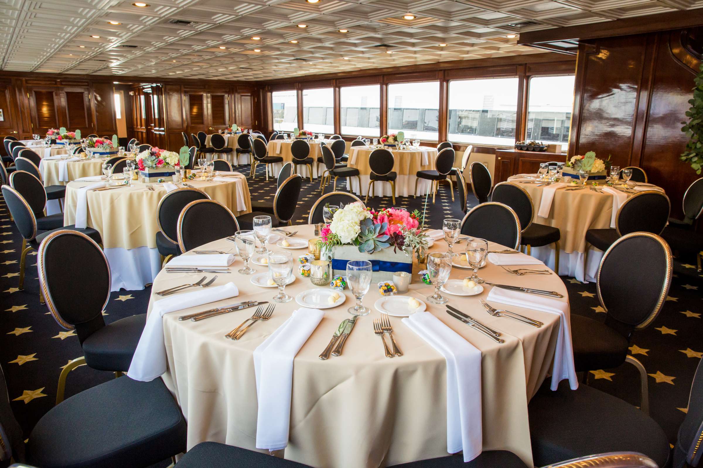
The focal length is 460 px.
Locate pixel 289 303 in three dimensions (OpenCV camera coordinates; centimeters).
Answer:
(-25, 28, 180)

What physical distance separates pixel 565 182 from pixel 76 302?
15.2 feet

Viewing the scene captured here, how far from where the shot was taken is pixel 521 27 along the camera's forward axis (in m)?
6.40

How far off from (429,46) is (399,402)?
816 cm

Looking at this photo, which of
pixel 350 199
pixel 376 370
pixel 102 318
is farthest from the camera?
pixel 350 199

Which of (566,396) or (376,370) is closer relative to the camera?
(376,370)

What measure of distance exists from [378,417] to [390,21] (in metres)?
5.98

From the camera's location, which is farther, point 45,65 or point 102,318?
point 45,65

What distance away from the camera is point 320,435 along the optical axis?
4.79 ft

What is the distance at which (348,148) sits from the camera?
1351 cm

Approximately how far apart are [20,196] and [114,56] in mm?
8157

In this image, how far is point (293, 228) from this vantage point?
2.97 metres

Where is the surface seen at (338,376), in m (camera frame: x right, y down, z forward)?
(-0.04, 0.43, 1.39)

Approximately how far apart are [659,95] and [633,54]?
0.64 metres

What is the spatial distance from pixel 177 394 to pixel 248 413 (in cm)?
39

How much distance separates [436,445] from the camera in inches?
58.1

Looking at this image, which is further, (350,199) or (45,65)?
(45,65)

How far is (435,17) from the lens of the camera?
5891 mm

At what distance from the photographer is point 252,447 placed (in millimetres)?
1539

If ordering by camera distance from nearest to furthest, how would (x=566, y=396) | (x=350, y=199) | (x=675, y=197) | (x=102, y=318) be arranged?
(x=566, y=396)
(x=102, y=318)
(x=350, y=199)
(x=675, y=197)

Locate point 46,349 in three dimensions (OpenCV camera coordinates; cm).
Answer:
(-211, 80, 315)

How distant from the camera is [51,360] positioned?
3.02 m

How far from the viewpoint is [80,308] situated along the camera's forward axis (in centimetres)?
202
